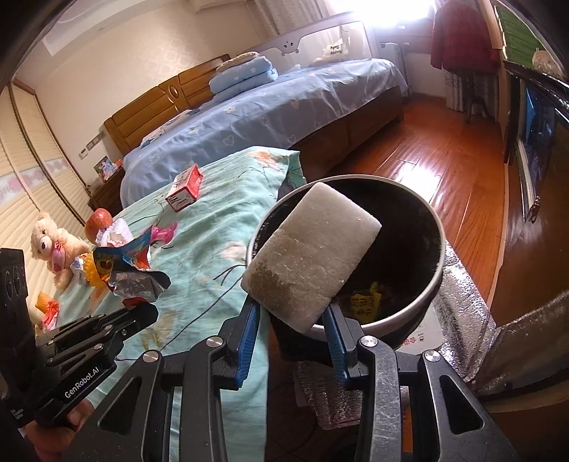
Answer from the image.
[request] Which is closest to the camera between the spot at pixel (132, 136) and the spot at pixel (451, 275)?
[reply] The spot at pixel (451, 275) is the nearer one.
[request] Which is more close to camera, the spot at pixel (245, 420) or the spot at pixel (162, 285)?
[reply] That would be the spot at pixel (245, 420).
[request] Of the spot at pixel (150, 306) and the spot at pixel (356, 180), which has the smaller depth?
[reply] The spot at pixel (150, 306) is nearer.
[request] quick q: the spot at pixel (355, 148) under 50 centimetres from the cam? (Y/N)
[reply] N
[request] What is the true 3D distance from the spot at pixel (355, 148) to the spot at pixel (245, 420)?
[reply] About 125.0 centimetres apart.
